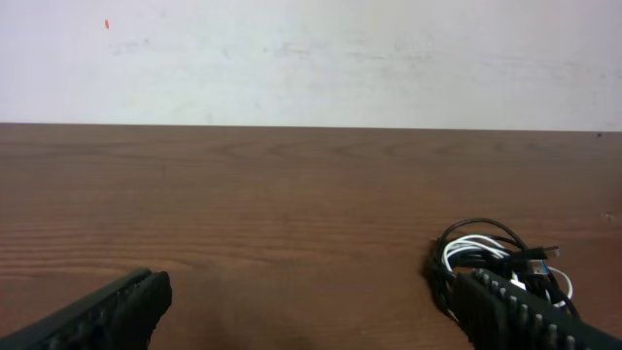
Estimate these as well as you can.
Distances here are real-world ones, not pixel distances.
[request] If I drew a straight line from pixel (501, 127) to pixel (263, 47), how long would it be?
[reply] Approximately 533mm.
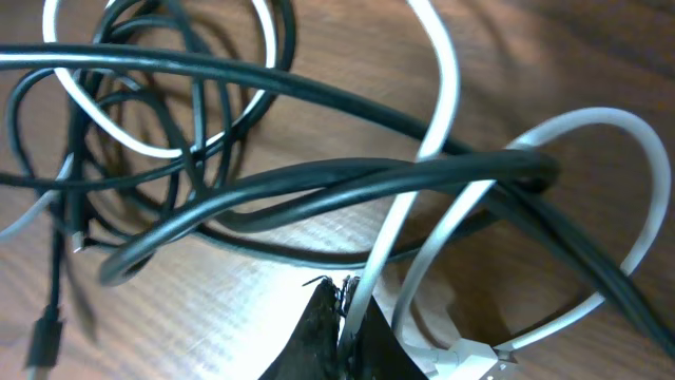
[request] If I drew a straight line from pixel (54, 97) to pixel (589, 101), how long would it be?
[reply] Approximately 236mm.
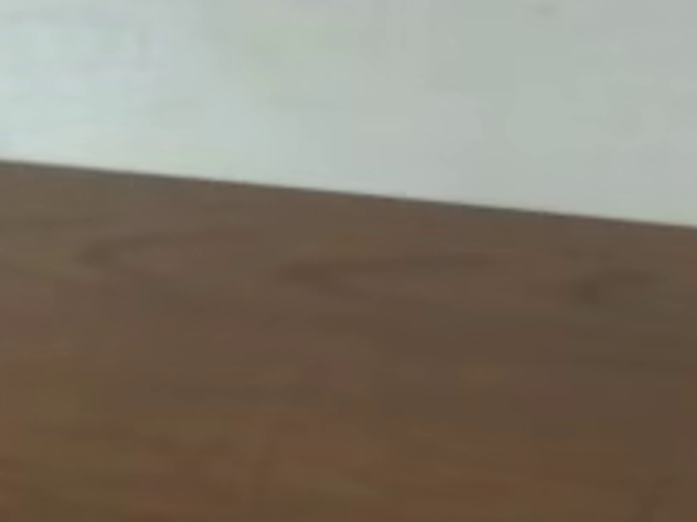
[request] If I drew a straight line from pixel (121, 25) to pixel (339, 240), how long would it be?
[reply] Approximately 167mm.
